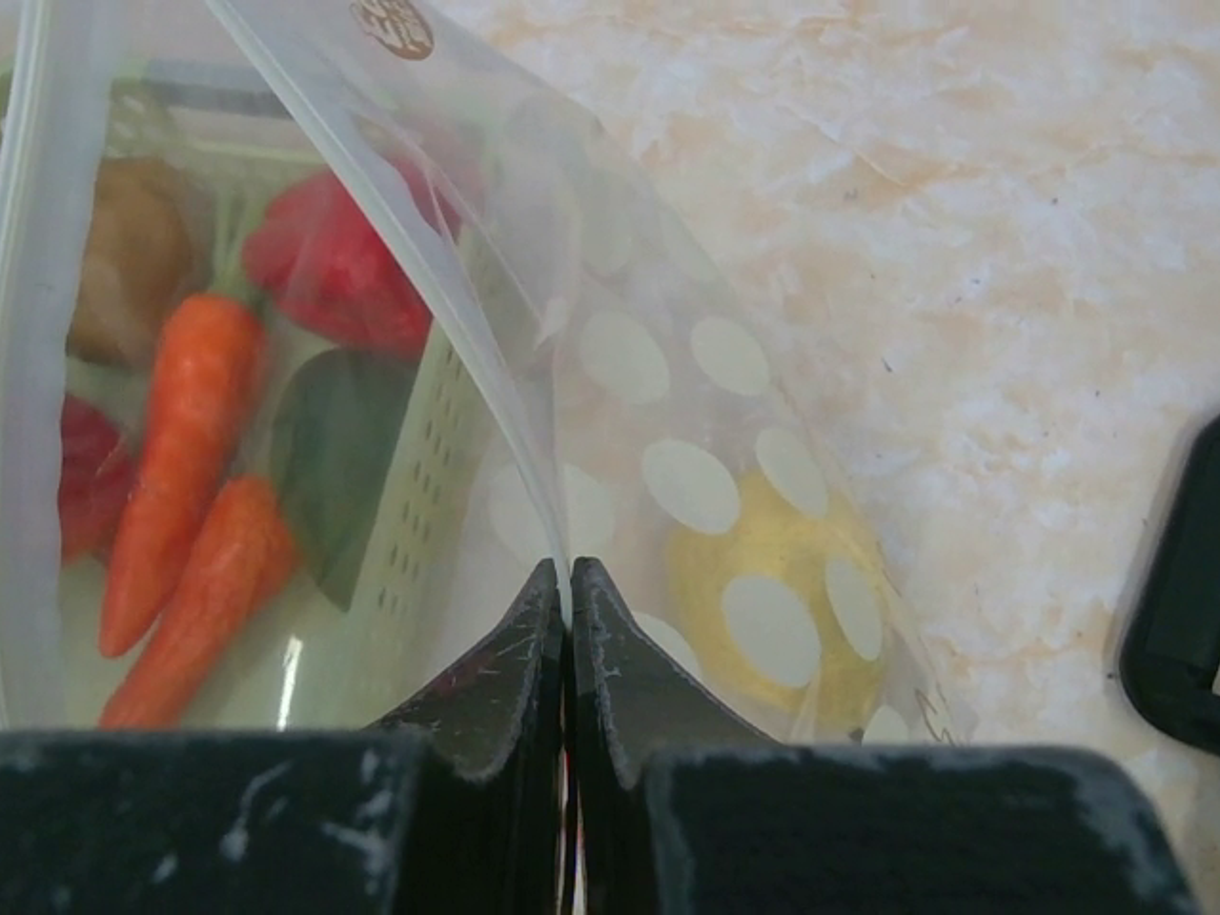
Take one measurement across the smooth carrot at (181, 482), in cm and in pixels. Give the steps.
Real size: about 13.3 cm
Edges: (148, 630), (224, 296)
Apparent size = sqrt((224 - 148)^2 + (630 - 296)^2) = 343 px
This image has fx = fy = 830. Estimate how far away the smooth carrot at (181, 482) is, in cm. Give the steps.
Depth = focal length * real size / apparent size = 830 * 13.3 / 343 = 32.2 cm
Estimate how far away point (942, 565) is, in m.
0.31
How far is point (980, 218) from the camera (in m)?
0.36
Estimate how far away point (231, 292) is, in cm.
33.8
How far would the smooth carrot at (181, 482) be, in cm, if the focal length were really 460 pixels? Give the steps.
Depth = focal length * real size / apparent size = 460 * 13.3 / 343 = 17.8 cm
